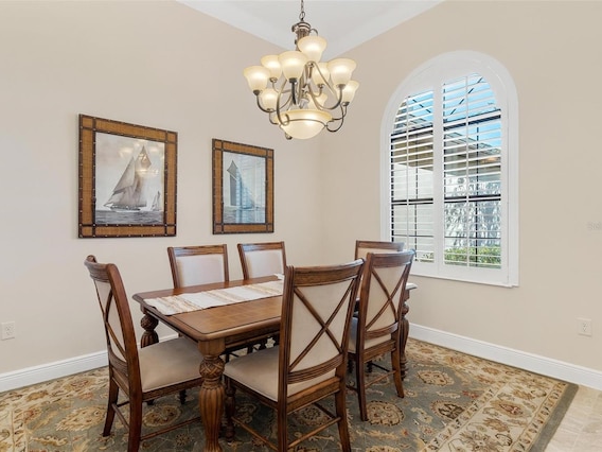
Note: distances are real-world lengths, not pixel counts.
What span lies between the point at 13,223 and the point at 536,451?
3.62 metres

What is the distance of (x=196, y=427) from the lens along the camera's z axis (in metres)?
1.92

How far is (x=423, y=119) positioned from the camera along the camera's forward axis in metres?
3.50

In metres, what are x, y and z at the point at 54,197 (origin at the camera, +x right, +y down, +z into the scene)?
(-1.94, -0.22, 2.50)

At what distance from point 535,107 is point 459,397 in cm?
234

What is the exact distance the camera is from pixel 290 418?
204 cm

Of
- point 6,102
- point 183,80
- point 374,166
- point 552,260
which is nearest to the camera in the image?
point 6,102

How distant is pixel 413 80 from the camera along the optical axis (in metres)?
3.56

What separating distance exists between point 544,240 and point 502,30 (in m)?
1.83

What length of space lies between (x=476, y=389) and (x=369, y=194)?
2236 mm

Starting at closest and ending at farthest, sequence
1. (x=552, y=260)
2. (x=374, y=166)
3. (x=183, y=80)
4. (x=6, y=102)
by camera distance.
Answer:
(x=6, y=102), (x=552, y=260), (x=183, y=80), (x=374, y=166)

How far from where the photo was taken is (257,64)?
3.87 metres

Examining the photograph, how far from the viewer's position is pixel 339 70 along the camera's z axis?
6.90 ft

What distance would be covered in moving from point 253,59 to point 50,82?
2120 millimetres

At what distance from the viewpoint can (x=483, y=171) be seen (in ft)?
10.1

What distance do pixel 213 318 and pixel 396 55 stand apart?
3.45 meters

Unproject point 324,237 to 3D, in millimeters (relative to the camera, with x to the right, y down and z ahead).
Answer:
(322, 153, 4559)

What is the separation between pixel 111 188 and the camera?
2.77 meters

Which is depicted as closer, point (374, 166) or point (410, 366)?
point (410, 366)

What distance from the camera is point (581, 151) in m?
2.57

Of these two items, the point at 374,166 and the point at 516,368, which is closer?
the point at 516,368

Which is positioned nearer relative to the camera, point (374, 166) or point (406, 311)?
point (406, 311)

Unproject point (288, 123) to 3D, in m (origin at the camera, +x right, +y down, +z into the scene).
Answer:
(-0.08, -0.67, 2.14)
